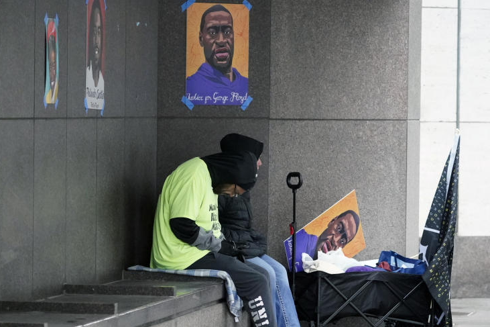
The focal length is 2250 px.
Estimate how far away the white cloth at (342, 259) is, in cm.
1821.9
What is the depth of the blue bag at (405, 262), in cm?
1821.9
